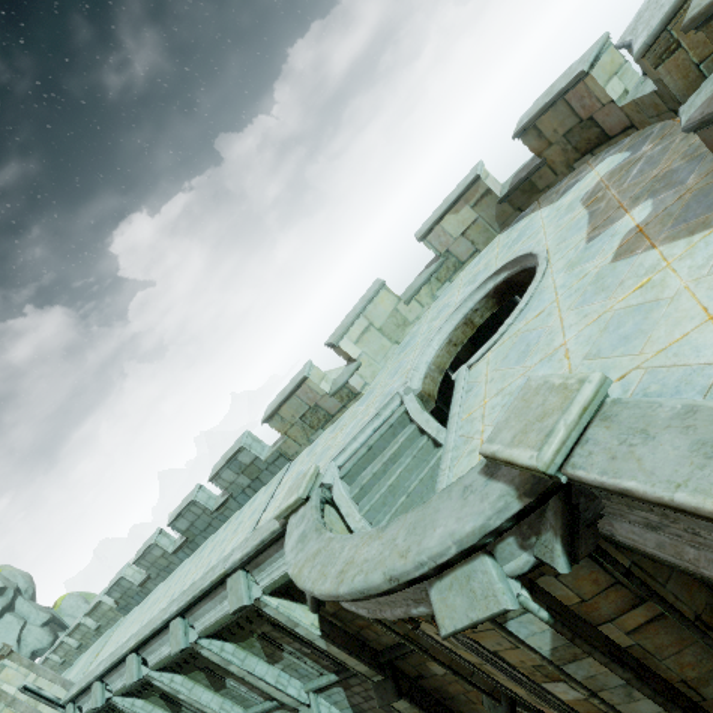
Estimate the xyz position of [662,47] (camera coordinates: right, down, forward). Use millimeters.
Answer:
(3260, -3257, 5009)

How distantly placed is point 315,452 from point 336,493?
301 cm

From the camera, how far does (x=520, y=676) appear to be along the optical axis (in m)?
5.78

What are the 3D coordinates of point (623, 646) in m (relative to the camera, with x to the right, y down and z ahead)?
(2.93, 3.18, 4.81)

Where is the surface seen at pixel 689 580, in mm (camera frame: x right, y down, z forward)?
(3223, 2164, 4223)

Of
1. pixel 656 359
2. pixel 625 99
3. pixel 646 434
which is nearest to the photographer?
pixel 646 434

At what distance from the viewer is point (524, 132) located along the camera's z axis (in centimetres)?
1011

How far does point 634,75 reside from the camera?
26.5 ft

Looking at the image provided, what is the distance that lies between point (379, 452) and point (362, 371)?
11.1 feet

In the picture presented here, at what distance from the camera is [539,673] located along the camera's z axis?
563cm

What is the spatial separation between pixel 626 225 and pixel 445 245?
6758mm

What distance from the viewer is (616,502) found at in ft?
12.1

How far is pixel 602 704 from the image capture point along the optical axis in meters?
4.86

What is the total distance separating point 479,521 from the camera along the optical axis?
3.97 m

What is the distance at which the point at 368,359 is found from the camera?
1259 cm

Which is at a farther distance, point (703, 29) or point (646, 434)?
point (703, 29)

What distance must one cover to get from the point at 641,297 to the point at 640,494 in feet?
8.10

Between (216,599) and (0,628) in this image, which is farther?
(0,628)

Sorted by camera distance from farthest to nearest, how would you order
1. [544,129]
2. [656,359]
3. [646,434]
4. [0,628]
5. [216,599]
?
[0,628], [216,599], [544,129], [656,359], [646,434]

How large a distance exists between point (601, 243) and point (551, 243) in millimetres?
1792

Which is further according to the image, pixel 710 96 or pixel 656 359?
pixel 710 96

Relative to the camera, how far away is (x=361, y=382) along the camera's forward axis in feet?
40.6

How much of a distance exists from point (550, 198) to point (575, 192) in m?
1.32
